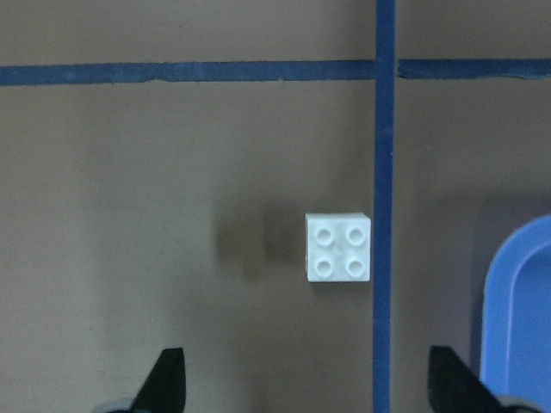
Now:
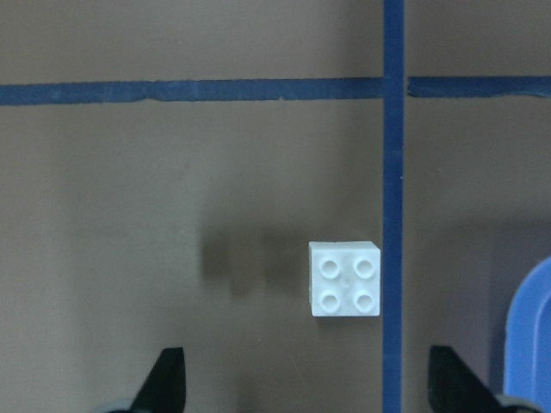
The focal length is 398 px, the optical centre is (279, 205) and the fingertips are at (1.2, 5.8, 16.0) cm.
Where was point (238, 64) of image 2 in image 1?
[239, 46]
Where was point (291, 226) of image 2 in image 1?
[290, 199]
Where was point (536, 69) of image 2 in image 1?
[519, 52]
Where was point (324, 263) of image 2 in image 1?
[319, 232]
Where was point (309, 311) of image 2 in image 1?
[305, 278]
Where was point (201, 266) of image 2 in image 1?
[206, 236]
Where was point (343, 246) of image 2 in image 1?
[336, 217]
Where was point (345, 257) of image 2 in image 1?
[338, 226]
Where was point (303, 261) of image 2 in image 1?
[301, 231]
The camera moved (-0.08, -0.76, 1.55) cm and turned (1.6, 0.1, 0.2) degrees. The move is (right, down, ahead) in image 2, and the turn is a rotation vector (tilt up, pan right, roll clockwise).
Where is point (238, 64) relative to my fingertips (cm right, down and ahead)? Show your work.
Match in image 1: (239, 46)
Lens distortion: small
With the camera's turn undone = (239, 46) rotated by (-1.6, -0.1, -0.2) degrees = (238, 59)
Disparity in y = 59 - 64 = -5 px, too small to triangulate
Depth by eye: about 18.8 cm
Right of the camera = (x - centre x) * depth / focal length = (238 - 279) * 18.8 / 398 = -1.9 cm
Down from the camera = (y - centre y) * depth / focal length = (64 - 205) * 18.8 / 398 = -6.7 cm
Offset = (right, down, depth) - fingertips = (-1.9, -6.7, 18.8) - (1.2, 5.8, 16.0) = (-3.1, -12.5, 2.8) cm
Between the fingers? no
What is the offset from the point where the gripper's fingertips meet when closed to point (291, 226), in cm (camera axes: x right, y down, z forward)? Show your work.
Match in image 1: (290, 199)
Lens distortion: small
With the camera's turn undone = (290, 199) rotated by (-1.6, -0.1, -0.2) degrees = (289, 210)
Disparity in y = 210 - 226 = -16 px
Pixels from centre = 210 - 205 = 5 px
Depth = (focal length * move down - pixels from centre * move ahead) / disparity = (398 * (-0.76) - 5 * 1.55) / (-16) = (-302.48 - 7.75) / (-16) = -310.23 / (-16) = 19.4 cm
Right of the camera = (x - centre x) * depth / focal length = (291 - 279) * 19.4 / 398 = 0.6 cm
Down from the camera = (y - centre y) * depth / focal length = (226 - 205) * 19.4 / 398 = 1.0 cm
Offset = (right, down, depth) - fingertips = (0.6, 1.0, 19.4) - (1.2, 5.8, 16.0) = (-0.6, -4.8, 3.4) cm
Between the fingers? no
